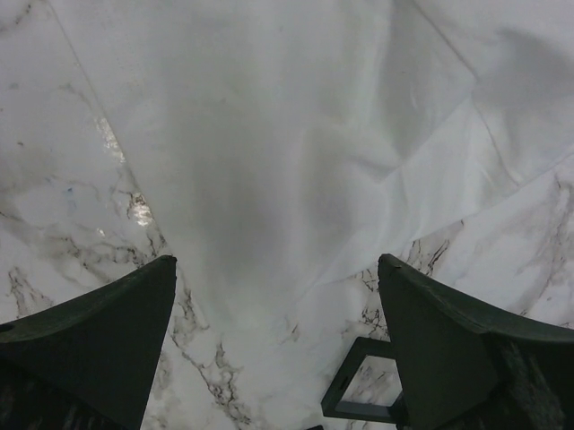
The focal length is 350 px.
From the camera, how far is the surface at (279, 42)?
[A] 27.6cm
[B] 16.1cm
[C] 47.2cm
[B]
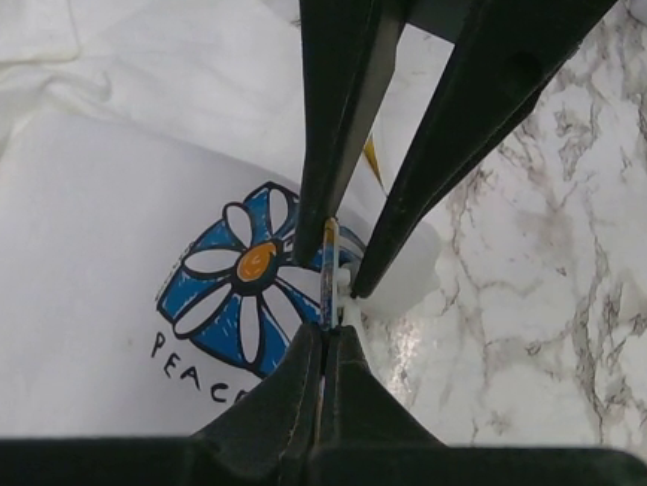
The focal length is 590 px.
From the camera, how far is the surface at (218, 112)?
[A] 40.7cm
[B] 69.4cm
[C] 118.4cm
[A]
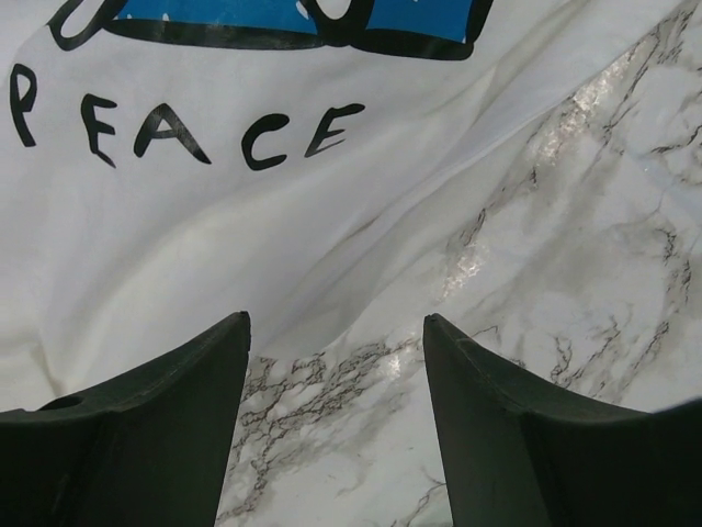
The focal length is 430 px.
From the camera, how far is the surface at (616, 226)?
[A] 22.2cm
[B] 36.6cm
[A]
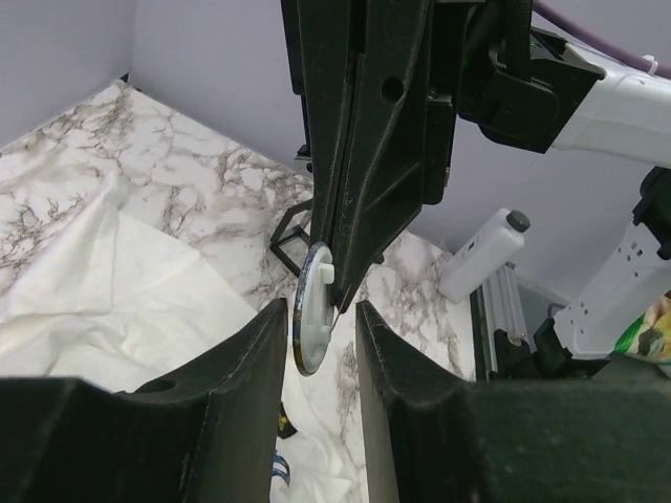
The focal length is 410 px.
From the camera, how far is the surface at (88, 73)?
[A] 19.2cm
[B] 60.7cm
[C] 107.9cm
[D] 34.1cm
[B]
